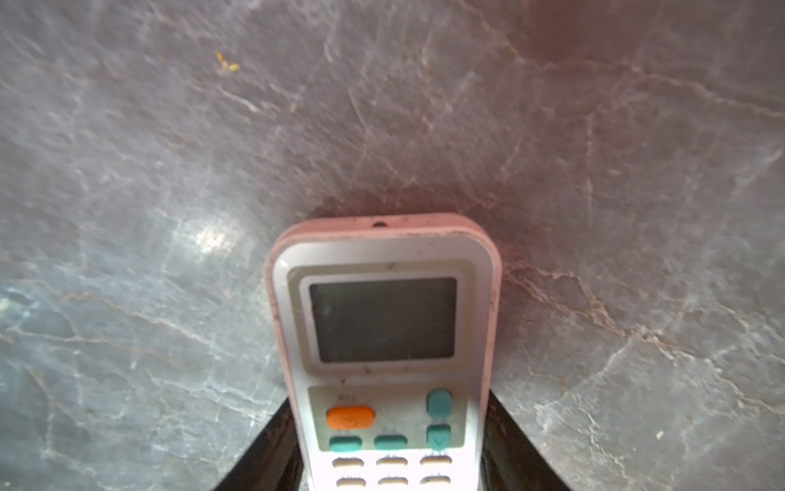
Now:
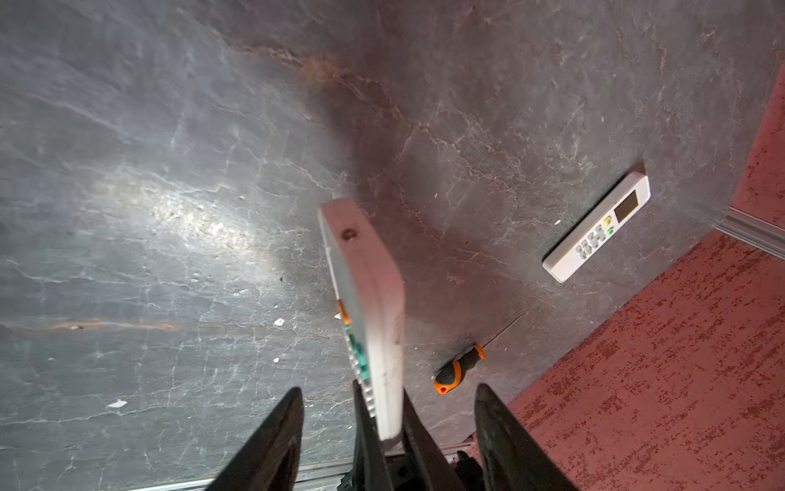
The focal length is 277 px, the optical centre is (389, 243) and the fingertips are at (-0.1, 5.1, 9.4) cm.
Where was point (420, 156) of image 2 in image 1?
[637, 377]
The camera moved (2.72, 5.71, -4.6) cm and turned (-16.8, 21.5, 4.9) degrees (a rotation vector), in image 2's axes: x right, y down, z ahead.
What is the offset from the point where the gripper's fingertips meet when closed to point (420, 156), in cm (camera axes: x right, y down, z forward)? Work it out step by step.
Same point in image 1: (637, 377)
Lens distortion: small, but non-square pixels can throw off triangulation
Depth: about 17.9 cm
Right of the camera: about 2.0 cm
Down from the camera: about -5.3 cm
Offset = (right, down, depth) - fingertips = (2.0, -5.3, 17.9) - (-0.1, 5.1, 9.4) = (2.1, -10.4, 8.5) cm
Between the fingers? no
